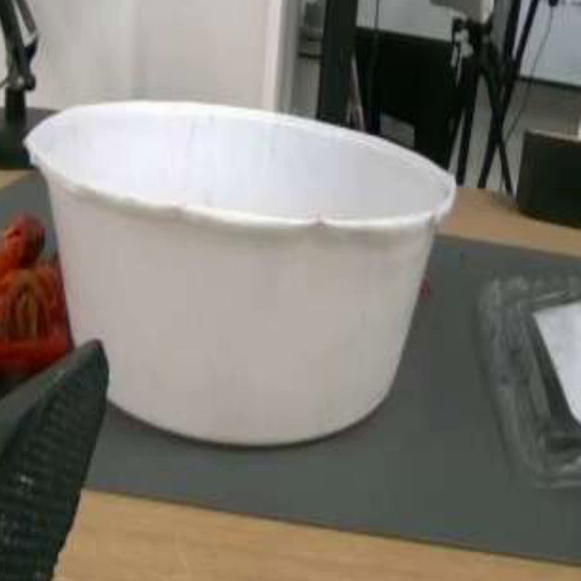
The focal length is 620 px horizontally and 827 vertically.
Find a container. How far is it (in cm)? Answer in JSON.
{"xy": [246, 249], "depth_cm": 24.5}
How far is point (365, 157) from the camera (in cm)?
42.0
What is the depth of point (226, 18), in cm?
75.7
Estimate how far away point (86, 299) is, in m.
0.282
